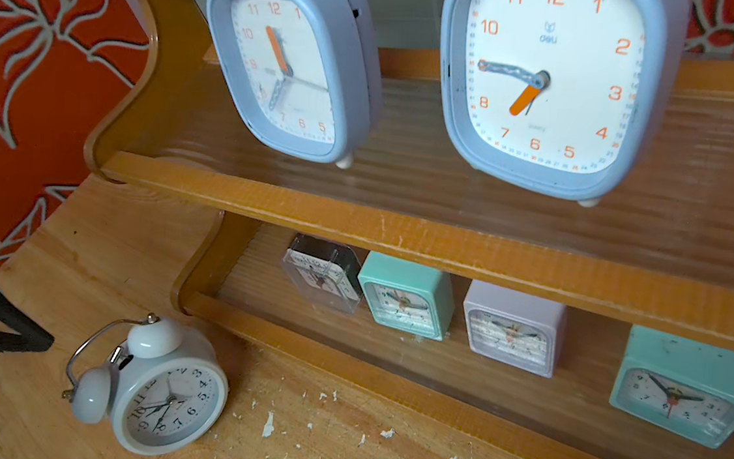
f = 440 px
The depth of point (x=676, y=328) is 0.157 m.
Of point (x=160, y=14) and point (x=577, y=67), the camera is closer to point (x=577, y=67).
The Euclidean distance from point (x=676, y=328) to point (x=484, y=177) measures 0.115 m.
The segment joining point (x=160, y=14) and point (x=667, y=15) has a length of 0.352 m.
